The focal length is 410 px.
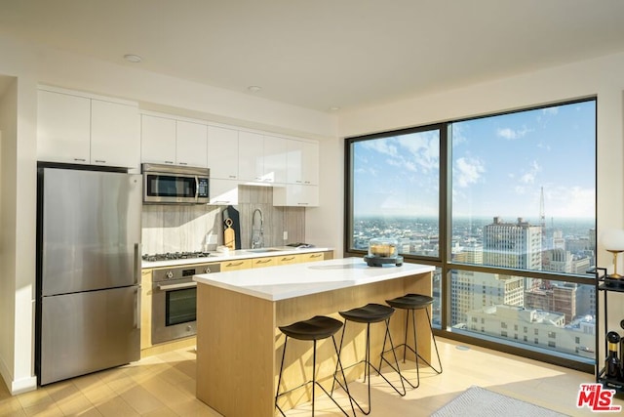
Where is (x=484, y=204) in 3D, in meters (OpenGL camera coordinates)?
(1.80, 0.04, -4.31)

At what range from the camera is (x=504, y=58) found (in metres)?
3.45

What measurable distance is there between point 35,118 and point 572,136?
452 centimetres

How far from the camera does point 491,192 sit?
425 centimetres

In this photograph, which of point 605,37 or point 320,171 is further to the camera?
point 320,171

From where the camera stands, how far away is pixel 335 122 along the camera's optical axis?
18.3 feet

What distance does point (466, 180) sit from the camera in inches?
176

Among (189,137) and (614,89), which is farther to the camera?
(189,137)

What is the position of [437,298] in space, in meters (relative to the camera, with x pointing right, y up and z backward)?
(1.41, -1.01, -4.62)

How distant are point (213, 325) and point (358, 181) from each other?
3.24 meters

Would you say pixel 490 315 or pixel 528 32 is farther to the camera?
pixel 490 315

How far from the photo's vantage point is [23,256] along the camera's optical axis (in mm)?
3111

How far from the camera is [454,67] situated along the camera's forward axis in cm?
368

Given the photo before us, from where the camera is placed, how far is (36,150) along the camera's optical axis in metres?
3.18

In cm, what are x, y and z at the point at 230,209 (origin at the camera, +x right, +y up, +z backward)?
(-102, -1, -514)

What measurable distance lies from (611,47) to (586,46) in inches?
8.5

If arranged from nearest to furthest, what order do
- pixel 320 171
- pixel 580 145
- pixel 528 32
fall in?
pixel 528 32 < pixel 580 145 < pixel 320 171

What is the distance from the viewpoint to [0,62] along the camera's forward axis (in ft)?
9.84

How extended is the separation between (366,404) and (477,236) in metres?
2.27

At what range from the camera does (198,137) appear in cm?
447

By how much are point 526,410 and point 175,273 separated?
3.13 m

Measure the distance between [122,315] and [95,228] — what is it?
799mm

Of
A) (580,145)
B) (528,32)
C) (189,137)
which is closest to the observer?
(528,32)
